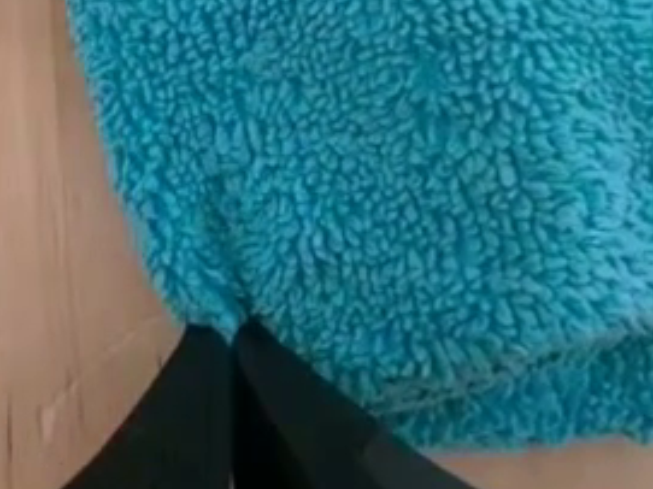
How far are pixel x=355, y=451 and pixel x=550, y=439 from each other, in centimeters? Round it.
approximately 6 centimeters
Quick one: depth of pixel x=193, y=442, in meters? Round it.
approximately 0.07 meters
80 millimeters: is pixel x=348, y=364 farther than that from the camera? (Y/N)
Y
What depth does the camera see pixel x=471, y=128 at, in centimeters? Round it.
approximately 11 centimeters
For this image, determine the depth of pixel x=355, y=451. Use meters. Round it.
approximately 0.07 meters
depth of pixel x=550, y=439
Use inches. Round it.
approximately 5 inches
